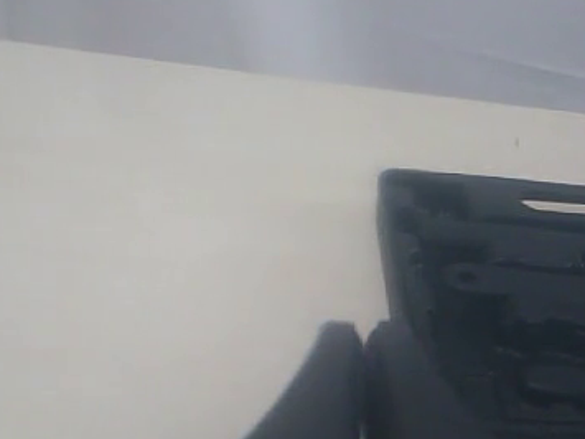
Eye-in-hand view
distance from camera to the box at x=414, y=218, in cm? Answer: Roughly 48 centimeters.
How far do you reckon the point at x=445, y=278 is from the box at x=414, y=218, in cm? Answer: Roughly 6 centimeters.
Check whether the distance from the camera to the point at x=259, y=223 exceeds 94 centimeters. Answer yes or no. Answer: No.
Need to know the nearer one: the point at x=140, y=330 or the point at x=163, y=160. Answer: The point at x=140, y=330.
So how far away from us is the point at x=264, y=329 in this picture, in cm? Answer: Roughly 41 centimeters.
